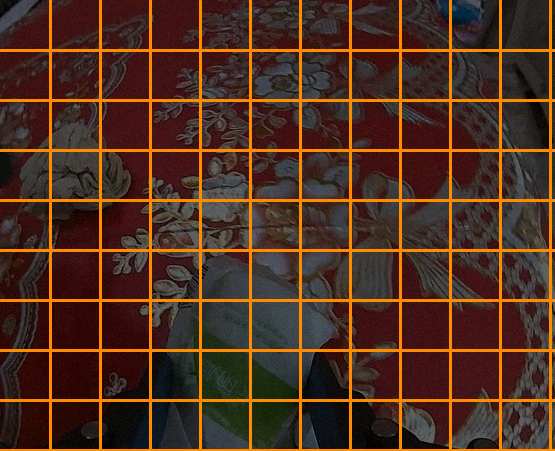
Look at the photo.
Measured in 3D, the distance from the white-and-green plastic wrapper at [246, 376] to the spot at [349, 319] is 50 mm.
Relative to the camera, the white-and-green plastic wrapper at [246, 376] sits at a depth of 96 mm.
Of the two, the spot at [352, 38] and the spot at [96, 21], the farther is the spot at [96, 21].
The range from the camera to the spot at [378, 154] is 169 mm.
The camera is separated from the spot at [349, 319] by 129 mm.
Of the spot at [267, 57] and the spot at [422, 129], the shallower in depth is the spot at [422, 129].
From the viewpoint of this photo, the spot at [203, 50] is 241 mm away.
